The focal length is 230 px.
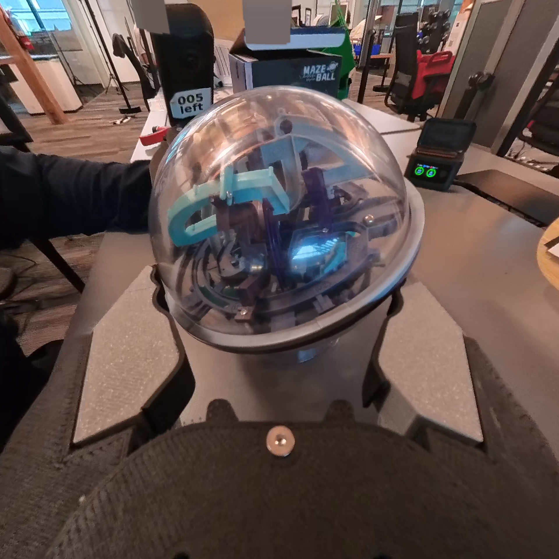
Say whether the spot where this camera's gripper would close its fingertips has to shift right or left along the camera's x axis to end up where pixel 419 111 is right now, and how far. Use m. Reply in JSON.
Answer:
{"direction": "right", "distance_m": 1.345}

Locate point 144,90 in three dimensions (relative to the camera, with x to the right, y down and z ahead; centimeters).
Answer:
(-187.1, -262.1, 325.1)

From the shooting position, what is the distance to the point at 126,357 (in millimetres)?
72

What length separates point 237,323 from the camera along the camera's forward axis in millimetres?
102

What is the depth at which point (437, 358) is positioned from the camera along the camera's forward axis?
0.073 metres

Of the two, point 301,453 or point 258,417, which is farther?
point 258,417

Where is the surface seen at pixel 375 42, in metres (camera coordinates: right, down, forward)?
(1.396, -3.457, 3.423)

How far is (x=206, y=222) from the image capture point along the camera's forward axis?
0.106 meters

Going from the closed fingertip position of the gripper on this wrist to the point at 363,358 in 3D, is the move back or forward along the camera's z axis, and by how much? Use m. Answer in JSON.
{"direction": "forward", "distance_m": 0.048}

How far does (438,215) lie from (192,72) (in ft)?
1.164

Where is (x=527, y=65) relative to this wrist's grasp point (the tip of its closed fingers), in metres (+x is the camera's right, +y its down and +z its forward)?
(0.524, -0.438, 0.342)

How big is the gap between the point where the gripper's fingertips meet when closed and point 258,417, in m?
0.117

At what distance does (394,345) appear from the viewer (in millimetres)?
77

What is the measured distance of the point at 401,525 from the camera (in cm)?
3.9

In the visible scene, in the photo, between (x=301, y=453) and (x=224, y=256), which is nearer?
(x=301, y=453)

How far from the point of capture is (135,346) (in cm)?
7.5

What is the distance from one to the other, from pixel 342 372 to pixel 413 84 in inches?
112.13

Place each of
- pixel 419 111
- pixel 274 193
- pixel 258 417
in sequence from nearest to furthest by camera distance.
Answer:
pixel 274 193 → pixel 258 417 → pixel 419 111

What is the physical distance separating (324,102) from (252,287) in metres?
0.101

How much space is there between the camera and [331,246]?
4.01 inches

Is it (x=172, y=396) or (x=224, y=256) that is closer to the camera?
(x=172, y=396)

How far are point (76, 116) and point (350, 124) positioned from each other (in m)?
6.106

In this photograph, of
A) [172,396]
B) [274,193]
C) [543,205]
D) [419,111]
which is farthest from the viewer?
[419,111]

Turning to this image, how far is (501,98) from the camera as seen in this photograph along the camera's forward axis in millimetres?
551

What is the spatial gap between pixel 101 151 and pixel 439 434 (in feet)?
12.746

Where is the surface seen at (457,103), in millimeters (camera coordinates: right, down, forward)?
(497, -490, 654)

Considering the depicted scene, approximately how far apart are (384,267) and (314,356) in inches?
4.88
